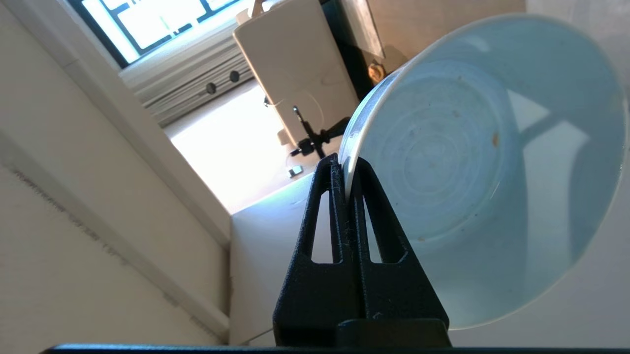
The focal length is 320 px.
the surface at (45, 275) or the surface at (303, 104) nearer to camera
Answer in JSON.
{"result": "surface at (45, 275)"}
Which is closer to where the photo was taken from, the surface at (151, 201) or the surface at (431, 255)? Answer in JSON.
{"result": "surface at (431, 255)"}
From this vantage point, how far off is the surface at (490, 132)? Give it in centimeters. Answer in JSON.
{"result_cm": 17.7}
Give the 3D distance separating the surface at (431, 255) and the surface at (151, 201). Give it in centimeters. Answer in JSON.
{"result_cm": 50.0}
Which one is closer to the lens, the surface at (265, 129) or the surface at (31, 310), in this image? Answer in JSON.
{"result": "surface at (31, 310)"}
